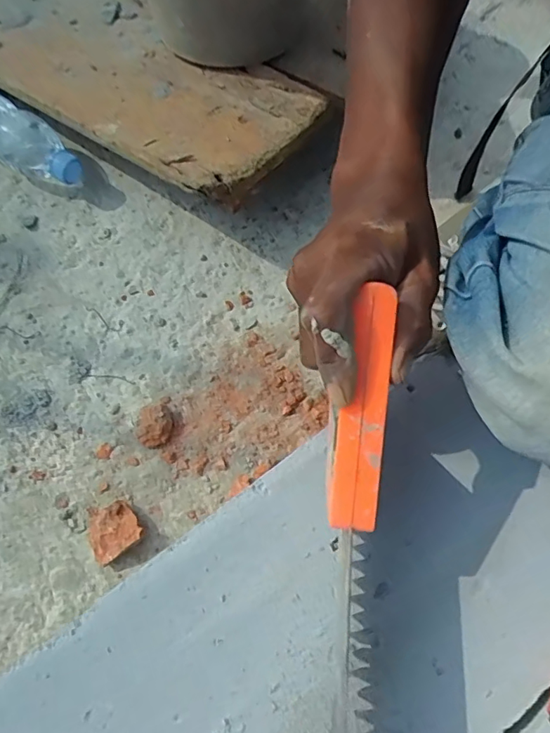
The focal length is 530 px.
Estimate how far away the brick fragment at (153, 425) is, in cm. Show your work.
Endpoints: (156, 402), (156, 449)
Physical span ≈ 4.5 cm
Span in the image = 449 − 402 = 47 px
Distance from the camera = focal length × physical span / span in the image = 530 × 4.5 / 47 = 50.7 cm
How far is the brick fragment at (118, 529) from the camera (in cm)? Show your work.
Endpoints: (92, 509), (112, 562)
Physical span ≈ 5.1 cm
Span in the image = √((112 − 92)² + (562 − 509)²) = 57 px
Distance from the camera = focal length × physical span / span in the image = 530 × 5.1 / 57 = 47.4 cm
